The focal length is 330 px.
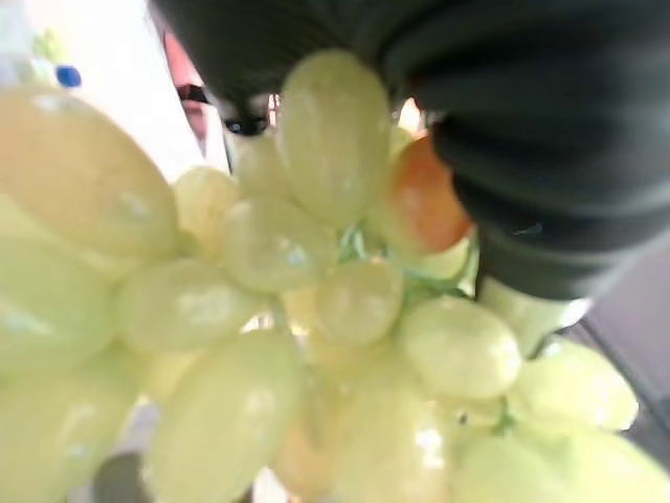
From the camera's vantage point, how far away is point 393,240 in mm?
68

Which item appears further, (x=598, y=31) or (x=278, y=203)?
(x=278, y=203)

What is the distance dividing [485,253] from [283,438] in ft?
0.176

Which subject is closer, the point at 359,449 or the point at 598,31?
the point at 598,31

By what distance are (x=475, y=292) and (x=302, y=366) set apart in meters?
0.040

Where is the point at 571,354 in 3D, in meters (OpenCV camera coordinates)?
(0.049, 0.017, 0.070)

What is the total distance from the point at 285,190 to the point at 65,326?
0.044 metres

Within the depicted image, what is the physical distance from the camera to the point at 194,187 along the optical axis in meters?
0.070

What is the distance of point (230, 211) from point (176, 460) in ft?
0.153

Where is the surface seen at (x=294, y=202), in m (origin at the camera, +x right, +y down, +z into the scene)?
(-0.010, -0.014, 0.066)

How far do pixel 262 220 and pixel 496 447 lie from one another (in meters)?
0.064

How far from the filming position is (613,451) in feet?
0.218

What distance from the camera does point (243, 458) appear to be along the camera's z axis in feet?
0.198

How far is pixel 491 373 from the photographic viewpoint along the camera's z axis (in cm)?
6.0

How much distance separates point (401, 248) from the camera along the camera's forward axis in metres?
0.069

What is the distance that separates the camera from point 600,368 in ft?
0.231

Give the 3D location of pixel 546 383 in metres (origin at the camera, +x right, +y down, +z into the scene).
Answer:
(0.042, 0.022, 0.068)

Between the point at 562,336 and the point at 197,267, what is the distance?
0.251 ft

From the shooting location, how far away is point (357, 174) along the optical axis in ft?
0.196

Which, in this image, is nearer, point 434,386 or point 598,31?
point 598,31

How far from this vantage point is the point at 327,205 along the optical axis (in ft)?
0.209
